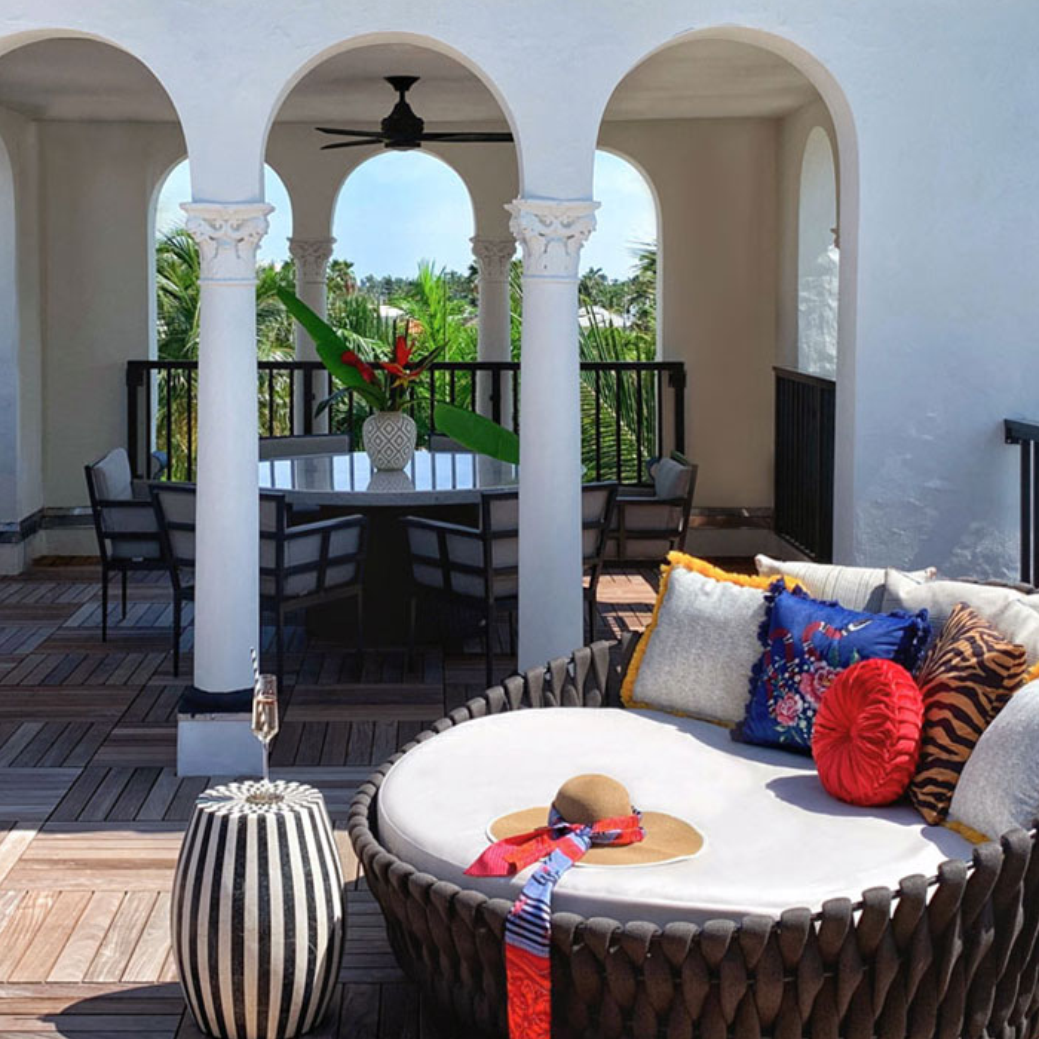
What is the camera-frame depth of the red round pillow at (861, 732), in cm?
333.8
